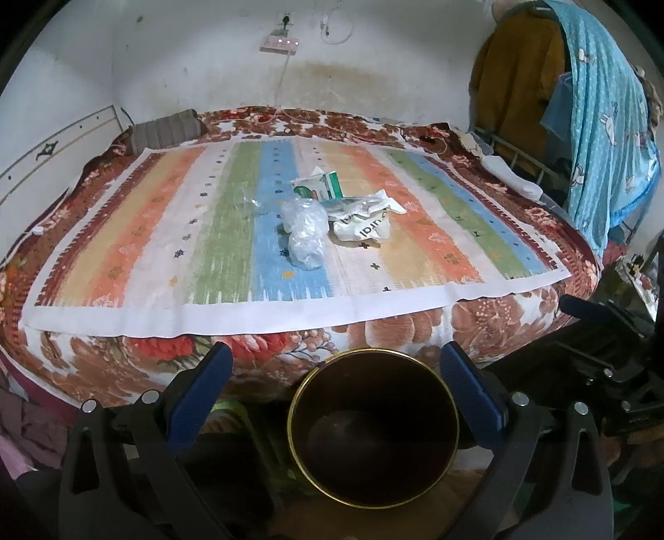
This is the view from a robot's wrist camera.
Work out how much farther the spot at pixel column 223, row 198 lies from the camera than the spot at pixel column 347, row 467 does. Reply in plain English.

The spot at pixel column 223, row 198 sits 12.0cm further back.

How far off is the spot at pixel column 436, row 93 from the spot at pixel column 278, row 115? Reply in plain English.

Approximately 93.2cm.

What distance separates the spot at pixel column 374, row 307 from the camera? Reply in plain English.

37.6cm or so.

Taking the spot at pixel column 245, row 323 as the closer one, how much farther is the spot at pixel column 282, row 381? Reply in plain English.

The gap is 5.5cm.

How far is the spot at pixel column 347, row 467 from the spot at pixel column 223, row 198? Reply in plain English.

roughly 67.0cm

